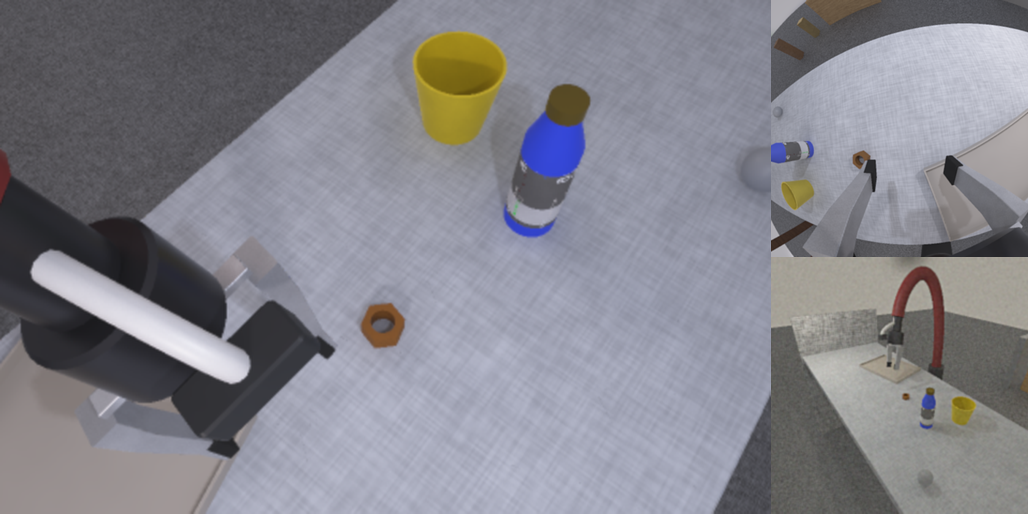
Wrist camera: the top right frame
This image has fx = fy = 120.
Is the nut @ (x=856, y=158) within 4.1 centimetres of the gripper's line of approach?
No.
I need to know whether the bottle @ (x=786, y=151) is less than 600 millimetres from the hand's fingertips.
Yes.
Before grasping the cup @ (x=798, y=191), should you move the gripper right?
No.
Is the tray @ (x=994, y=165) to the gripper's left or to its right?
Right.
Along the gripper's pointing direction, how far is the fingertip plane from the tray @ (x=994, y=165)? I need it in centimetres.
3.9 centimetres.
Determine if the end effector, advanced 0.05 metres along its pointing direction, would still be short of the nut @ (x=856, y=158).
Yes.
